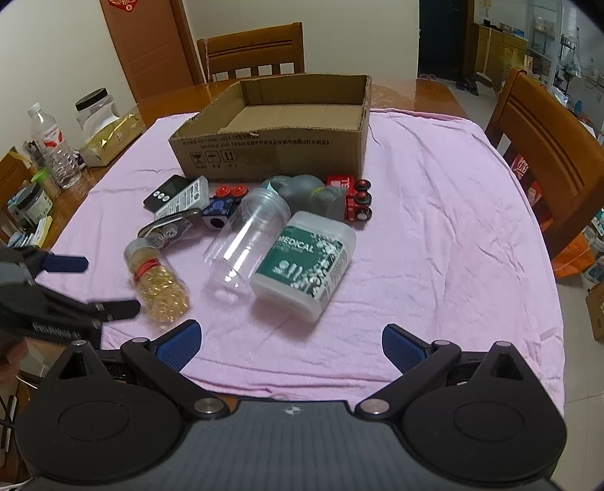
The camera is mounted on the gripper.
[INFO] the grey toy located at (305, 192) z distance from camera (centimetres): 27.6
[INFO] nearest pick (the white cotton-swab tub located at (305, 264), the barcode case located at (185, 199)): white cotton-swab tub
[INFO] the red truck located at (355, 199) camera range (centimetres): 29.0
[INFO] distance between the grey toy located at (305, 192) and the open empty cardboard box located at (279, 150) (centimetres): 7.9
